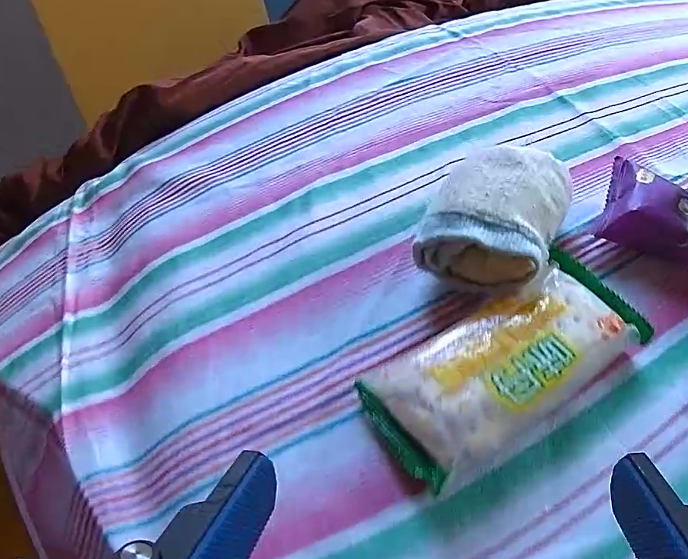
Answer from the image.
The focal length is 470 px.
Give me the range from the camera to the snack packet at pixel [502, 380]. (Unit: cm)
Estimated at 16 centimeters.
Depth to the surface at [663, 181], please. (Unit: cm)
19 centimeters.
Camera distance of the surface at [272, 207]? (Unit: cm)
Roughly 27 centimeters.
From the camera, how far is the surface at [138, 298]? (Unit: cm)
It's roughly 26 centimeters from the lens.
